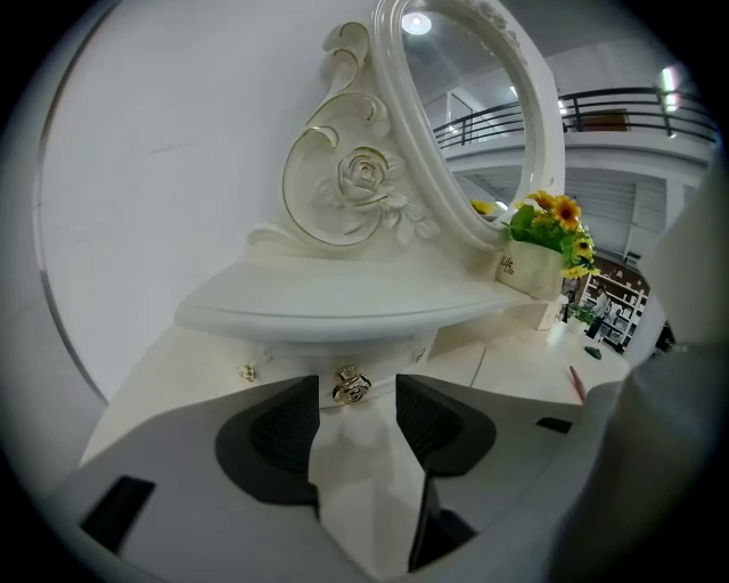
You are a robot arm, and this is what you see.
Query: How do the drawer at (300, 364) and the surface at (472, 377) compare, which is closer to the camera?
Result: It's the drawer at (300, 364).
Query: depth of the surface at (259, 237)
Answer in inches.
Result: Its depth is about 6.3 inches.
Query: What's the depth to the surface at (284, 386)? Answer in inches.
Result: 3.2 inches.
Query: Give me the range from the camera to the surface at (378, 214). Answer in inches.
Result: 7.5 inches.
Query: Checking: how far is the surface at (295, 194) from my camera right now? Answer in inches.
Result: Depth: 6.1 inches.
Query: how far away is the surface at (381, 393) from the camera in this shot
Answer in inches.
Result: Looks like 5.3 inches.
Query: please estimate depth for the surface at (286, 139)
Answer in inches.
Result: The depth is 5.6 inches.
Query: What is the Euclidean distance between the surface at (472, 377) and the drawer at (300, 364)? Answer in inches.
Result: About 7.2 inches, straight-line.
